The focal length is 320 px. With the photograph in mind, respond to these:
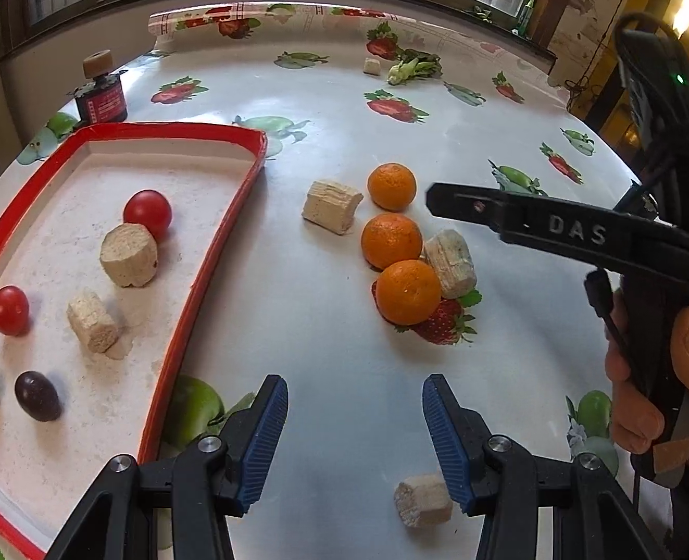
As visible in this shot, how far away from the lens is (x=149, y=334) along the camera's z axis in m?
0.148

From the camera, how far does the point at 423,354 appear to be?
0.171 metres

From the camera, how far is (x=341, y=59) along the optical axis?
0.434 metres

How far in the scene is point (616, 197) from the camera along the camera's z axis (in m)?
0.372

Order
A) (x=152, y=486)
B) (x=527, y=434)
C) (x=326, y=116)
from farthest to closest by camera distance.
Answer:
(x=326, y=116) > (x=527, y=434) > (x=152, y=486)

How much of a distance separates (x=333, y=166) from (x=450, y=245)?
0.401 ft

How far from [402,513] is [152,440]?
0.114 m

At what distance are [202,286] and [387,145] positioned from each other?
218 mm

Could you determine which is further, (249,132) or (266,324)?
(249,132)

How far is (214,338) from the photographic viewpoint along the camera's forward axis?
0.156 metres

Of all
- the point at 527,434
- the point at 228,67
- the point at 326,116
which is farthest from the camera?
the point at 228,67

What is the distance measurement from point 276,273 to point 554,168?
40.3 centimetres

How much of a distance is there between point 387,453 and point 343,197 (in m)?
0.148

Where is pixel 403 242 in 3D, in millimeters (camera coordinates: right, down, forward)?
(34, -22, 180)

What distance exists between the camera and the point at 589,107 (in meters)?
1.008

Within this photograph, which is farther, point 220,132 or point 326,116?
point 326,116

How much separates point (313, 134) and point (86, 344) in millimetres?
249

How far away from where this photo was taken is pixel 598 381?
17.9cm

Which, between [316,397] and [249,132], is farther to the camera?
[249,132]

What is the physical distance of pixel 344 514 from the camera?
0.118 m

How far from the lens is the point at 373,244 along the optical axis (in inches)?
7.23

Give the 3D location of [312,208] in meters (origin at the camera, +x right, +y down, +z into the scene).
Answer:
(-0.020, -0.046, 0.202)

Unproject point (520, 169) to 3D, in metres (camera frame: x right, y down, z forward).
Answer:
(0.205, -0.134, 0.323)
